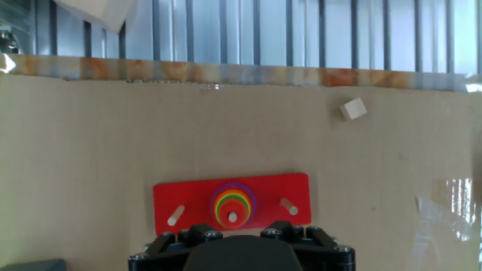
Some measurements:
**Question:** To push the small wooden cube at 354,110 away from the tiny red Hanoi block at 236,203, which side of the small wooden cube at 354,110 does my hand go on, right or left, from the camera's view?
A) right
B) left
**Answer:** B

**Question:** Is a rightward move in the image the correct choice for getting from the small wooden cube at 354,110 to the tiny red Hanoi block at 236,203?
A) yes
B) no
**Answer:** B

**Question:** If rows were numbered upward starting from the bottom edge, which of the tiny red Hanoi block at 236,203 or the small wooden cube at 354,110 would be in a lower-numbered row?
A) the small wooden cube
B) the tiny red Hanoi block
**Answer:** B

